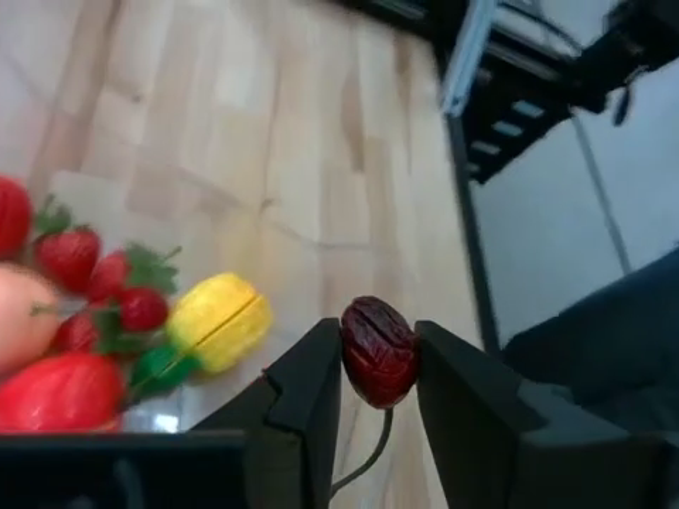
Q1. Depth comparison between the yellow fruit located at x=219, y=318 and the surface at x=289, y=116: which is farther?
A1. the surface at x=289, y=116

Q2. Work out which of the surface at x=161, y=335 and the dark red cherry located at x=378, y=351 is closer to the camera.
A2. the dark red cherry located at x=378, y=351

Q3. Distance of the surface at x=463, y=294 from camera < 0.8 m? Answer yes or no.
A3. yes

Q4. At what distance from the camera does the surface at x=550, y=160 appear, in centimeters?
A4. 238.6 cm

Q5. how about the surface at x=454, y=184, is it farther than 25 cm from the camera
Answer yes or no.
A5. yes

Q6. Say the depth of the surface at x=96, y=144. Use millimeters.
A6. 301 mm

